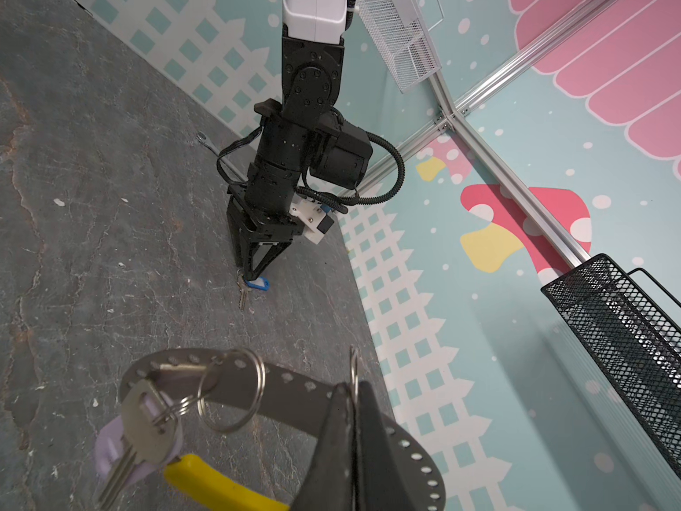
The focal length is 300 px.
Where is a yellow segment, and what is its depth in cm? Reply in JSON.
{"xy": [491, 244], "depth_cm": 64.1}
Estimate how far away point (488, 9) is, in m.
0.665
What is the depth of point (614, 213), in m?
0.542
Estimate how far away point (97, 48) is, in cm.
41.6
